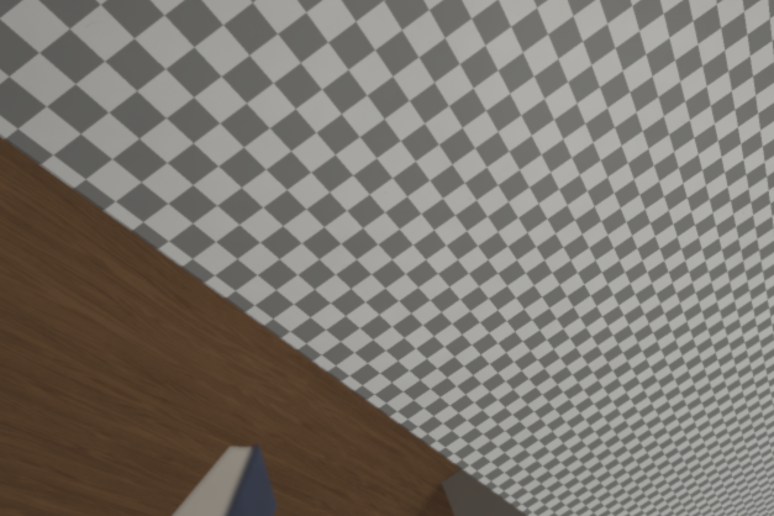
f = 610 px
the surface at 95,203 left/right of gripper: left
the surface at 95,203 ahead of fingertips along the gripper's axis: 17.8 cm
the surface at 496,77 depth value: 30.0 cm
